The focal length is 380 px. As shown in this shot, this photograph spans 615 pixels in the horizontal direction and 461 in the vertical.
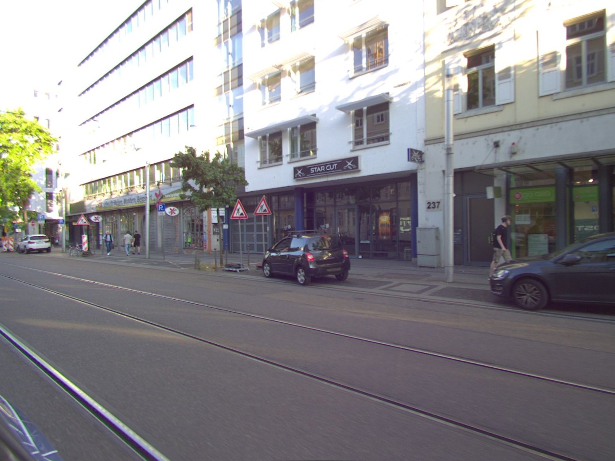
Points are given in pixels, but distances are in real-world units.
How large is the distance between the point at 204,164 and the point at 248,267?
183 inches

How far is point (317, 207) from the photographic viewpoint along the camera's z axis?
19763 millimetres

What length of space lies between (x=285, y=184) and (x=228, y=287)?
9.27 meters

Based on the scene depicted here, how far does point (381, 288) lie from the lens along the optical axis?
1047 centimetres

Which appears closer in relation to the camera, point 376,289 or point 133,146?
point 376,289

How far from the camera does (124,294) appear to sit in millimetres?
10066

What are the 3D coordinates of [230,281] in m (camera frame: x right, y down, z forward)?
(-2.50, 1.62, 12.70)

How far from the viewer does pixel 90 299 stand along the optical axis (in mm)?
9339

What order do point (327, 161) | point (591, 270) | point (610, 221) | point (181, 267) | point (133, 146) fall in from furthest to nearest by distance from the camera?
point (133, 146)
point (181, 267)
point (327, 161)
point (610, 221)
point (591, 270)

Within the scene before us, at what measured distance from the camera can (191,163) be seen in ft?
51.0

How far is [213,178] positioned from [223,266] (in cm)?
394

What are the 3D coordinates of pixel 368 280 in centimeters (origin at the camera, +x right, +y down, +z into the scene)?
(195, 152, 1204)

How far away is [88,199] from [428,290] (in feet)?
117

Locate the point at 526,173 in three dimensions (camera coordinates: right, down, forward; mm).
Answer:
(6882, -1747, 11764)

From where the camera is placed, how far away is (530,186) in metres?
11.7

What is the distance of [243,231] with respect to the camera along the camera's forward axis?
24424 millimetres

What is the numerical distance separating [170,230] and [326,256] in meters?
26.8

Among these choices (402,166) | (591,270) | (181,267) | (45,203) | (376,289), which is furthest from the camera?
(45,203)

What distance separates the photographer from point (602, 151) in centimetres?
913

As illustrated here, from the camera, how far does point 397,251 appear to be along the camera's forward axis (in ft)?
54.2

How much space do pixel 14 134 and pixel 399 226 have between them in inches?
1763

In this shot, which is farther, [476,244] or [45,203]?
[45,203]

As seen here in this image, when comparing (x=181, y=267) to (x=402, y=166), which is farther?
(x=181, y=267)
